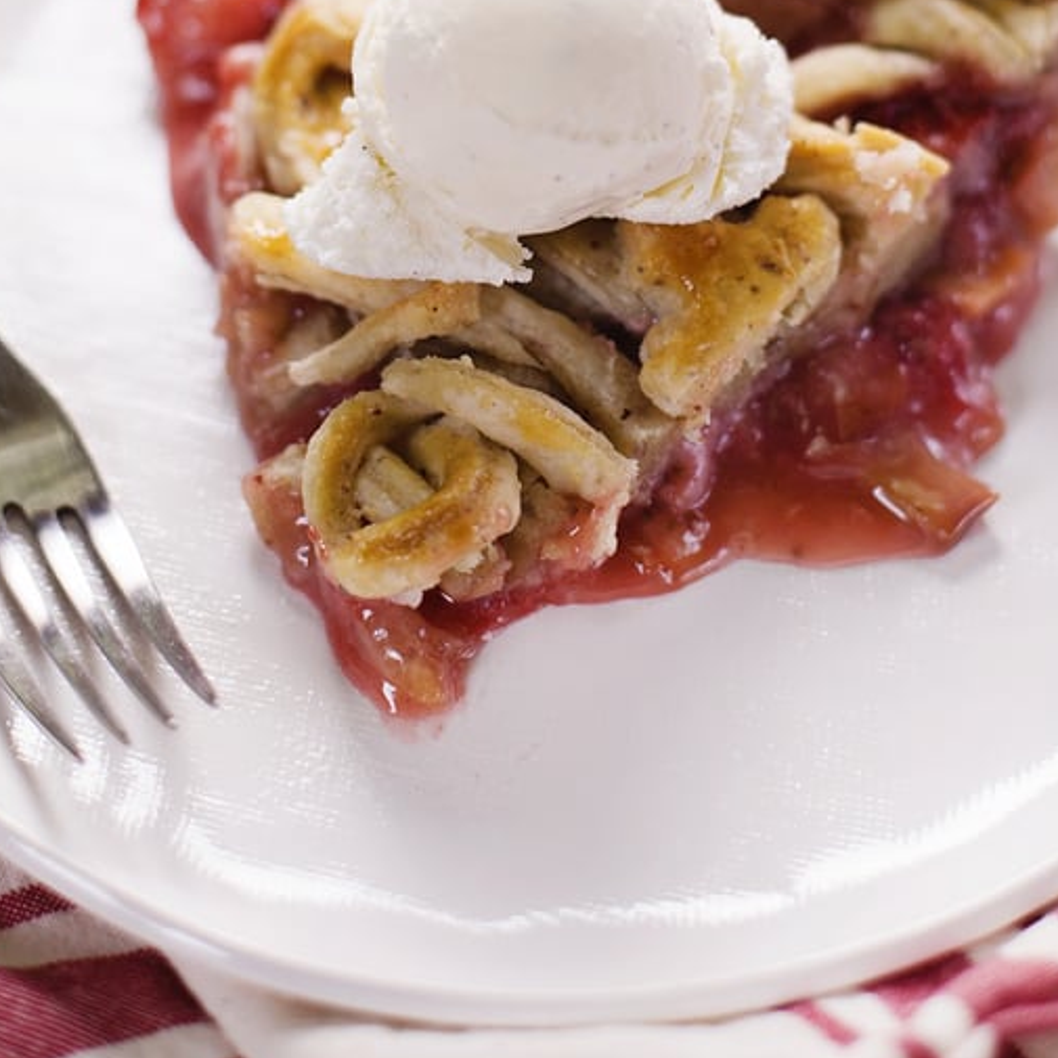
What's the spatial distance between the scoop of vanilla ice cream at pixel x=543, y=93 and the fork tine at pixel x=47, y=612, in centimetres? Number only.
8.9

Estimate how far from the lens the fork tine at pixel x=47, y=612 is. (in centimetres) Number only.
47.9

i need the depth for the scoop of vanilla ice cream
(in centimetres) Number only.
46.6

